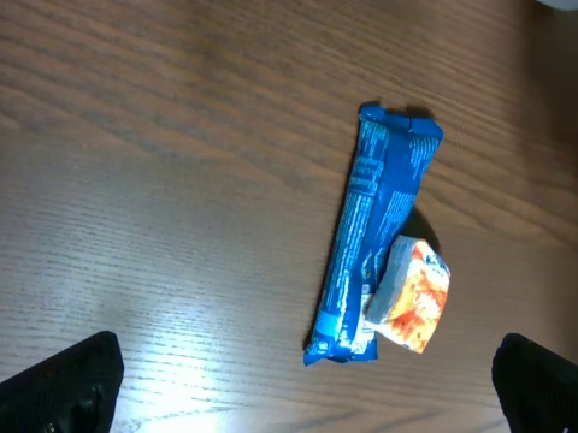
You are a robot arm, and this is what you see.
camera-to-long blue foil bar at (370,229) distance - 10.9 inches
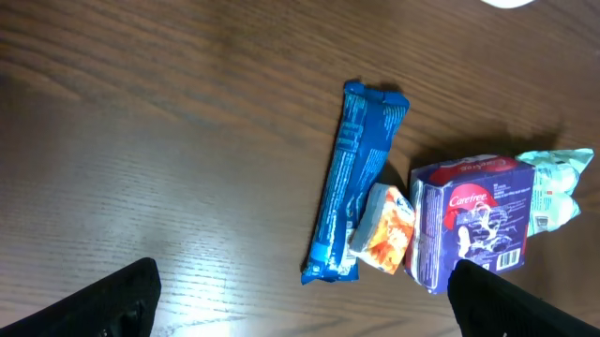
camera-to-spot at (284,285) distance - 12.3 inches
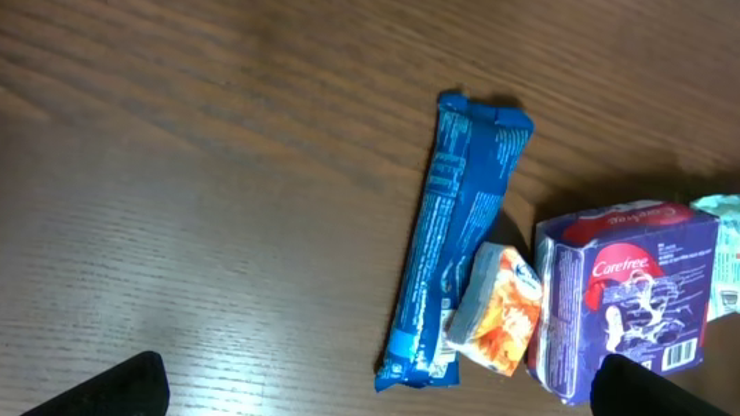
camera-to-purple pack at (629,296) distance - 11.1 inches
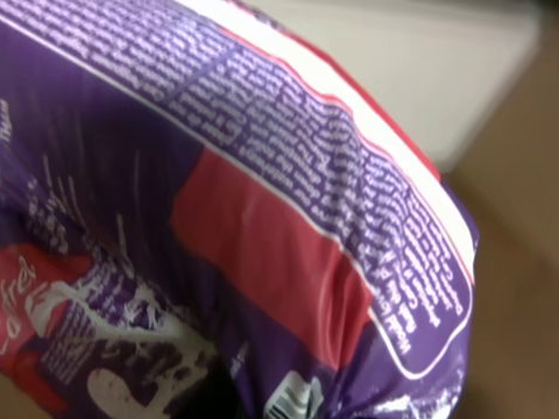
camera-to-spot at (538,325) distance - 27.1 inches
